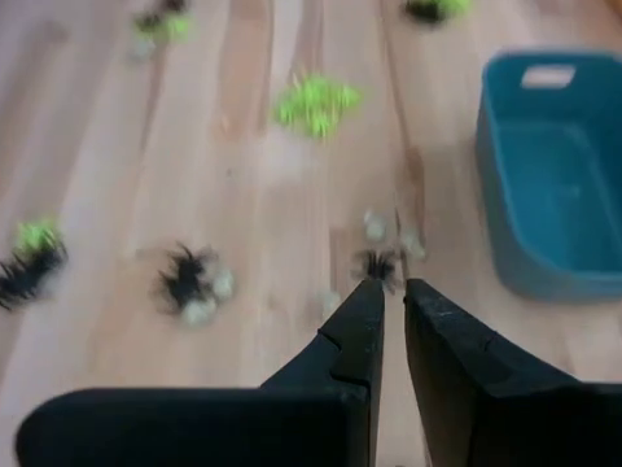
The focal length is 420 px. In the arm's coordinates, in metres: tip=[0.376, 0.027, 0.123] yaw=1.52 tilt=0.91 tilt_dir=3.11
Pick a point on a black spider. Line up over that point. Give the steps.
Black spider: at (377, 261)
Where the gripper would land: (388, 397)
Offset right in the picture ~ -0.005 m
Offset up in the picture ~ 0.078 m
Picture right, in the arm's axes = (cos(yaw), sin(yaw)) = (cos(1.52), sin(1.52)) = (0.051, 0.999)
Picture up, in the arm's axes = (-sin(yaw), cos(yaw)) = (-0.999, 0.051)
Move = offset right * picture right + offset up * picture up = -0.005 * (0.051, 0.999) + 0.078 * (-0.999, 0.051) = (-0.078, -0.001) m
Target = tip + move = (0.376, 0.027) + (-0.078, -0.001) = (0.298, 0.026) m
Length of the move = sqrt((-0.078)**2 + (-0.001)**2) = 0.078 m
Lined up before moving (within 0.02 m)? 0.078 >= 0.02, so no
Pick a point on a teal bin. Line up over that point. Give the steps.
Teal bin: at (590, 245)
Where the gripper would land: (388, 397)
Offset right in the picture ~ 0.127 m
Offset up in the picture ~ 0.087 m
Picture right, in the arm's axes = (cos(yaw), sin(yaw)) = (cos(1.52), sin(1.52)) = (0.051, 0.999)
Picture up, in the arm's axes = (-sin(yaw), cos(yaw)) = (-0.999, 0.051)
Move = offset right * picture right + offset up * picture up = 0.127 * (0.051, 0.999) + 0.087 * (-0.999, 0.051) = (-0.080, 0.131) m
Target = tip + move = (0.376, 0.027) + (-0.080, 0.131) = (0.296, 0.158) m
Length of the move = sqrt((-0.080)**2 + 0.131**2) = 0.153 m
Lined up before moving (within 0.02 m)? 0.153 >= 0.02, so no
